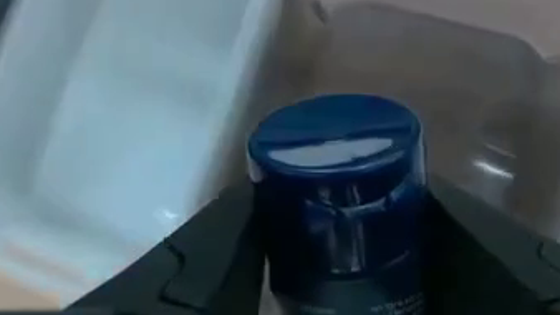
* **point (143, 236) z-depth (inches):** 12
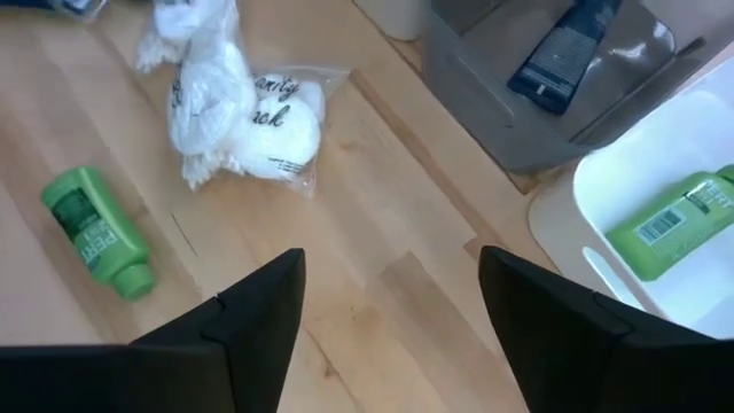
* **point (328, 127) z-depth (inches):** 11
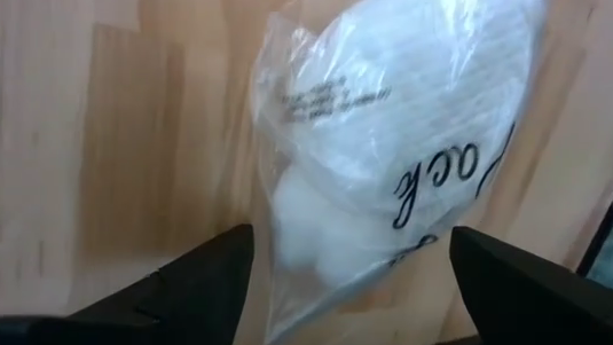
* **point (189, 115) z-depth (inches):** 4
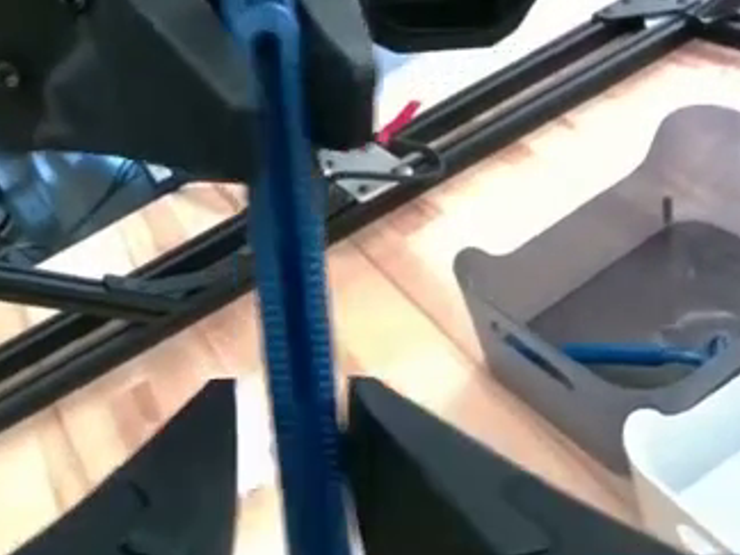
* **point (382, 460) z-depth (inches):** 4
